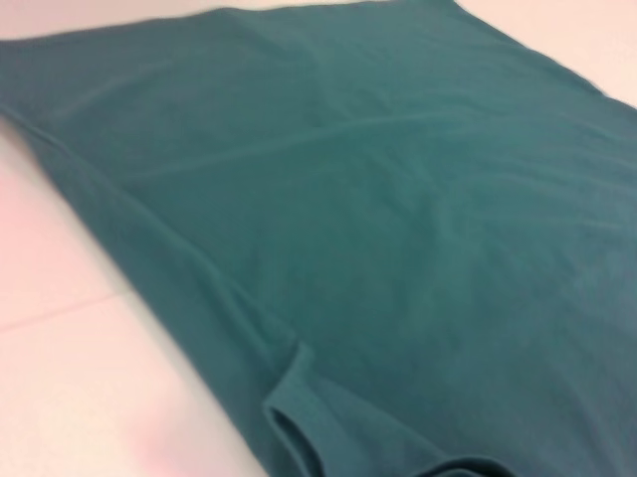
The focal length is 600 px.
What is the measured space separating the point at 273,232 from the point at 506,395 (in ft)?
0.541

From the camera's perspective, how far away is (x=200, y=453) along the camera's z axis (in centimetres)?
27.0

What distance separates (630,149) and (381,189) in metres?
0.231

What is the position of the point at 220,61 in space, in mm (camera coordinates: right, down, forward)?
(-81, -162, 545)

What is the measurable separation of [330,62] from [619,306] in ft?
1.098

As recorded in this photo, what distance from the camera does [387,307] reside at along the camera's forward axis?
1.130ft

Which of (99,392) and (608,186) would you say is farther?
(608,186)

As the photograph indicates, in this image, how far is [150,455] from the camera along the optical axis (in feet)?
0.871

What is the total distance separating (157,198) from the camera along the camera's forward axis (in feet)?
1.289

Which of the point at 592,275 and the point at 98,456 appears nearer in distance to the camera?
the point at 98,456

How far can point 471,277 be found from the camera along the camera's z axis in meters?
0.370

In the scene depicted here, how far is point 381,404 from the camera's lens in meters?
0.298

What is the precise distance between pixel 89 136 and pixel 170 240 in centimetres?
12.9

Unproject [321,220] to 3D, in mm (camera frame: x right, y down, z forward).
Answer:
(7, -14, 394)

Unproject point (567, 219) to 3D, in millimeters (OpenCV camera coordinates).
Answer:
(178, -16, 424)

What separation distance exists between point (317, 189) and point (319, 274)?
83 mm

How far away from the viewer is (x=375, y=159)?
1.487 feet

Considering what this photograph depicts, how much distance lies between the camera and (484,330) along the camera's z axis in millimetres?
340

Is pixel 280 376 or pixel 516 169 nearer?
pixel 280 376

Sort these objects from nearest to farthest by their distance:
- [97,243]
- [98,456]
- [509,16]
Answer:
[98,456] → [97,243] → [509,16]

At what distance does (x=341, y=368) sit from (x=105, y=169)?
0.709 ft

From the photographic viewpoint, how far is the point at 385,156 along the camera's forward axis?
0.458 metres

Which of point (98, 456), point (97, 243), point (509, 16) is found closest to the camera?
point (98, 456)
